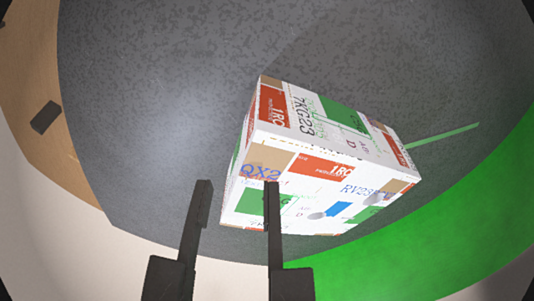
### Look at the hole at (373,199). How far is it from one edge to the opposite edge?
1 inch

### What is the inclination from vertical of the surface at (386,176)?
90°

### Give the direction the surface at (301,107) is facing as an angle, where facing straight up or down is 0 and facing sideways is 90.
90°

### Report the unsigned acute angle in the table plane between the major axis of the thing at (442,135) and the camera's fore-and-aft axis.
71°

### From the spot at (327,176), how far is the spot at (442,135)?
10 inches

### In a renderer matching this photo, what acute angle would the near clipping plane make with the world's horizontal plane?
46°

